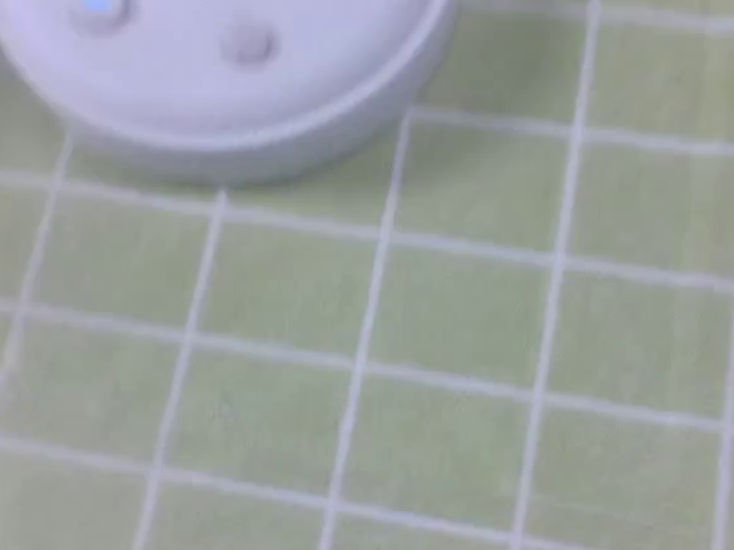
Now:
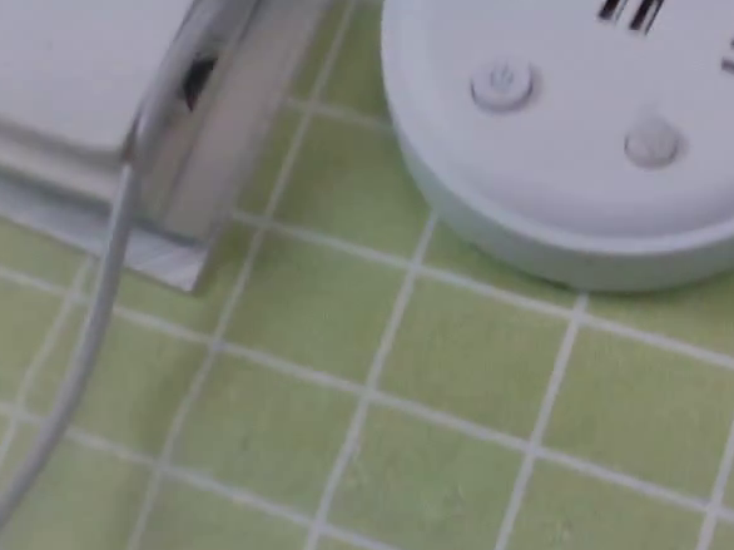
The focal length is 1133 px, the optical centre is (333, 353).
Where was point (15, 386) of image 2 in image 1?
out of view
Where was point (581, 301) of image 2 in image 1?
[222, 195]
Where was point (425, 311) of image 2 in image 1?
[72, 221]
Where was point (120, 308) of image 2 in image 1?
out of view
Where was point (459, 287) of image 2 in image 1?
[103, 194]
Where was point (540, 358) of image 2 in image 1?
[187, 251]
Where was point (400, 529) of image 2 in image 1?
[66, 432]
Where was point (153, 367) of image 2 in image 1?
out of view
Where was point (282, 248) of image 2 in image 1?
out of view
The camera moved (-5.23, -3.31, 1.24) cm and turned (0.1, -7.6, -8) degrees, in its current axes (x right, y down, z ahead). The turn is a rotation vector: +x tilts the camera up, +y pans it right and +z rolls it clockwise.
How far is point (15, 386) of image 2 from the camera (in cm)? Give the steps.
Same point in image 1: out of view, so can't triangulate
Depth: about 33.2 cm
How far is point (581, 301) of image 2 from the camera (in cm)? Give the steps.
Same point in image 1: (222, 195)
Lens distortion: small
Corrected for the turn = (222, 195) rotated by (-0.1, 7.6, 8) degrees = (395, 194)
Parallax in x = 395 - 581 = -186 px
Pixels from centre = 395 - 333 = 62 px
Depth = (focal length * move right - pixels from centre * move ahead) / parallax = (1133 * (-5.23) - 62 * 1.24) / (-186) = (-5925.59 - 76.88) / (-186) = -6002.47 / (-186) = 32.3 cm
